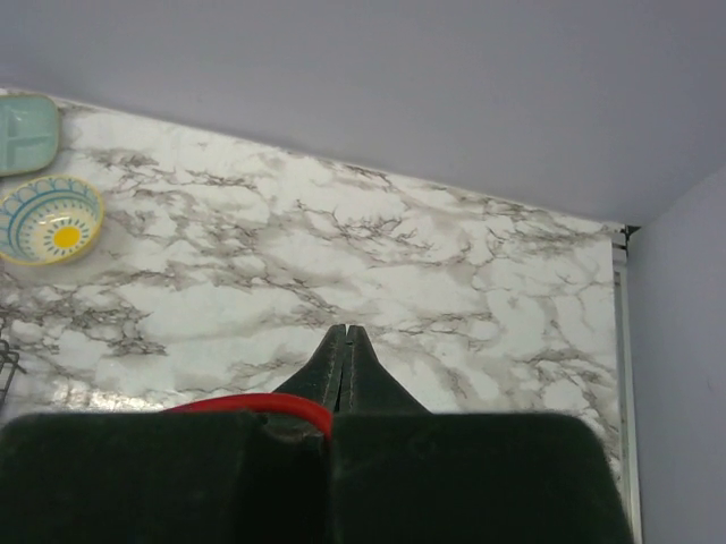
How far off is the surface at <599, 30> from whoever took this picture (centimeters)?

41.9 cm

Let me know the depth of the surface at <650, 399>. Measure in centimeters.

56.7 cm

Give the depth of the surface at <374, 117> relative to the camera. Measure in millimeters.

578 mm

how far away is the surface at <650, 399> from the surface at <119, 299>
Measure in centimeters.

68.2 cm

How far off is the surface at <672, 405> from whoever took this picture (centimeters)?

53.2 cm

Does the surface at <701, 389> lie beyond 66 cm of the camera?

No

